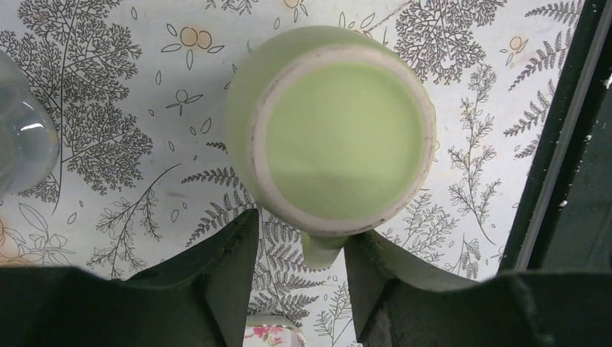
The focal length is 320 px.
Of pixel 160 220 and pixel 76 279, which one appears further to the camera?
pixel 160 220

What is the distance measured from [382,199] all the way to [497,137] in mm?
157

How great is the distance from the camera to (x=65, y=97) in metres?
0.170

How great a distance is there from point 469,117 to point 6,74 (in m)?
0.228

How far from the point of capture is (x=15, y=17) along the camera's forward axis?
0.516 ft

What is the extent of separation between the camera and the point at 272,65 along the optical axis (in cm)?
9.2

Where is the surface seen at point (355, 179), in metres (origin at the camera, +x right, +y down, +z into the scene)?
(0.015, 0.002, 0.096)

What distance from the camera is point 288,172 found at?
92mm

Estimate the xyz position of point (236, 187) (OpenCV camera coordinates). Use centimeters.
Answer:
(-4.3, 0.9, 19.8)

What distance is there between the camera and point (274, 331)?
22.9 cm

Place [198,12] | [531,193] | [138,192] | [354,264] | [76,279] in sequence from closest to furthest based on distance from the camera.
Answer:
[76,279]
[354,264]
[198,12]
[138,192]
[531,193]

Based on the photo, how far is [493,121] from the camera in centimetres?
21.0

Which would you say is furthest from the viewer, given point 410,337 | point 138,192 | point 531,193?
point 531,193

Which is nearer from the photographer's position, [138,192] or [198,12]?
[198,12]

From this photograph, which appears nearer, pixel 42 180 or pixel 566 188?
pixel 42 180

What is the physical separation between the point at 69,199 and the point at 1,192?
0.149 ft

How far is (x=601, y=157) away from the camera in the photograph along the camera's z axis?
22.9 centimetres

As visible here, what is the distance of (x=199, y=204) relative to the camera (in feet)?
0.648

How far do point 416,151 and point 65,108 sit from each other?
0.183 metres

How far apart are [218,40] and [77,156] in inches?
4.08

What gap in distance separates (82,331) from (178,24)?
168mm

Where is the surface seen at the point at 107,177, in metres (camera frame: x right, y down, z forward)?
(-0.116, 0.002, 0.185)

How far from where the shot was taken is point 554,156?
22.7cm
